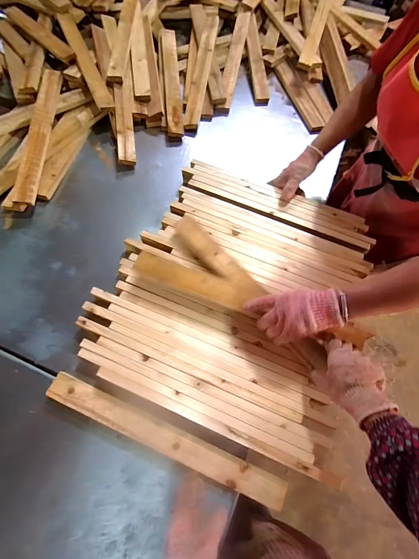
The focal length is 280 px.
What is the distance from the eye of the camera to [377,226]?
29.25 inches

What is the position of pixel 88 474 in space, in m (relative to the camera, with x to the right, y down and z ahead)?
(-0.231, 0.371, 0.535)

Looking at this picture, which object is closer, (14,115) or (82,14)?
(14,115)

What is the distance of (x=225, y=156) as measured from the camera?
2.776ft

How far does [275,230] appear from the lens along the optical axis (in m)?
0.700

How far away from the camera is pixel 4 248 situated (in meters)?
0.692

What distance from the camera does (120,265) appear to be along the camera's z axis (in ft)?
2.113

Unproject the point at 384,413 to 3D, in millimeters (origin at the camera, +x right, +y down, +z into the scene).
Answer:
(255, 194, 409)

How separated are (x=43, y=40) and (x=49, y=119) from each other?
0.327 m

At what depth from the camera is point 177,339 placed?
0.584 metres

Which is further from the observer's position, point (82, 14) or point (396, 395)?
point (396, 395)

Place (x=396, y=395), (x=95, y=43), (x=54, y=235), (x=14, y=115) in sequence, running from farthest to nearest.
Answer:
(x=396, y=395) > (x=95, y=43) > (x=14, y=115) > (x=54, y=235)

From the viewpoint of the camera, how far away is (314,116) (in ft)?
2.943

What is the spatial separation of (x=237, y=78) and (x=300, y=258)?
28.85 inches

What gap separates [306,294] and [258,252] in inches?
7.39

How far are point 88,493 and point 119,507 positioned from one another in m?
0.064

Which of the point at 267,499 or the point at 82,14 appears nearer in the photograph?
the point at 267,499

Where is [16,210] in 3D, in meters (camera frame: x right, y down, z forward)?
(-0.508, -0.181, 0.739)

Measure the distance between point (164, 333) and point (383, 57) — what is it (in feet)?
2.449

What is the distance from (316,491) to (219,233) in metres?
1.056

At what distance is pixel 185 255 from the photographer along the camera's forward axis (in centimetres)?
66.3

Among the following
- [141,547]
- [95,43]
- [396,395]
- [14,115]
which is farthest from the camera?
[396,395]

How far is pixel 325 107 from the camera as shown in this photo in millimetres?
924
